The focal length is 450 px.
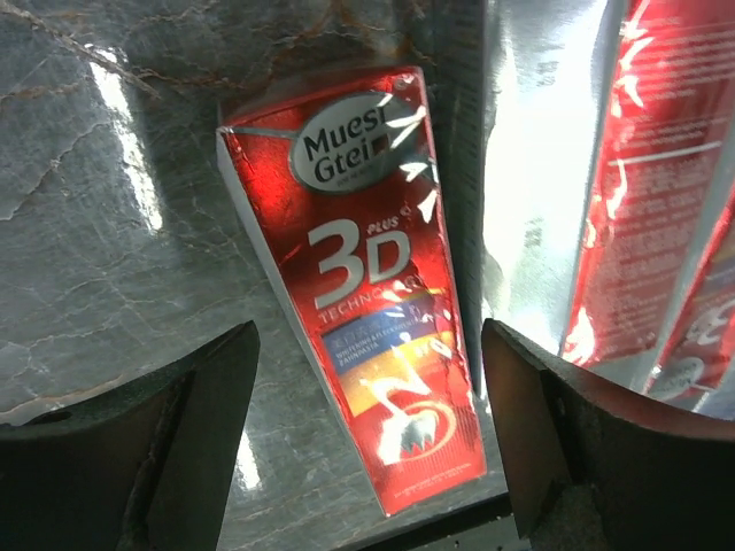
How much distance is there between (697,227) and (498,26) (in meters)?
0.12

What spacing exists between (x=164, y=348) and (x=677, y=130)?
0.21 m

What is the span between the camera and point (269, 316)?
0.629ft

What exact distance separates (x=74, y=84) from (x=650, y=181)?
0.626 feet

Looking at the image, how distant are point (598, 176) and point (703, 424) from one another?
0.10 metres

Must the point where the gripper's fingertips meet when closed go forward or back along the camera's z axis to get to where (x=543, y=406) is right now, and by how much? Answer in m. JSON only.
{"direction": "back", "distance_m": 0.054}

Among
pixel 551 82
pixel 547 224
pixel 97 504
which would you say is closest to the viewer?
pixel 97 504

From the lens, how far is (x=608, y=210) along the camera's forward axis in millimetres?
160

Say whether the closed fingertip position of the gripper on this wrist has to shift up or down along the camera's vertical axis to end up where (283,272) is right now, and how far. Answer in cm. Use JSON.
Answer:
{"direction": "up", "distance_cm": 2.0}

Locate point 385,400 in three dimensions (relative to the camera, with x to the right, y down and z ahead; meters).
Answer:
(0.005, 0.049, 0.180)

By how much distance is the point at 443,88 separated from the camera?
6.01 inches

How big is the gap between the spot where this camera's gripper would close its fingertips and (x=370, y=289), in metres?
0.01

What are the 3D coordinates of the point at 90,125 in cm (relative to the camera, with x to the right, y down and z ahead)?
(-8.8, -4.7, 13.8)

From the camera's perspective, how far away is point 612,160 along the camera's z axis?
15.0 centimetres

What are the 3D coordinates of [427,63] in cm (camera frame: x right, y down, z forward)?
(1.9, -7.5, 15.7)

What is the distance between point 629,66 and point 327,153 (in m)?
0.10

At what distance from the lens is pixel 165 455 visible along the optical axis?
84 millimetres

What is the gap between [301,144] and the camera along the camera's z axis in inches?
4.78

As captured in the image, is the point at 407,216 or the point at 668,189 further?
the point at 668,189

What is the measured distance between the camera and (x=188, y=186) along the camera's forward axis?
0.510 ft

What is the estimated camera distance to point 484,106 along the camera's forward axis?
12.6cm

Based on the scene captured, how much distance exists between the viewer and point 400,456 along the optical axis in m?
0.20

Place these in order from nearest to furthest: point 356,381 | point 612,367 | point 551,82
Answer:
point 551,82 → point 356,381 → point 612,367

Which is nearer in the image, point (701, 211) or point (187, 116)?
point (187, 116)

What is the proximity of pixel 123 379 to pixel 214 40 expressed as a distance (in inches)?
5.42

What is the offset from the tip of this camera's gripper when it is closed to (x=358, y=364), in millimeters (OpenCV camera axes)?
(-4, 14, 17)

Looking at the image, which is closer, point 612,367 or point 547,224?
point 547,224
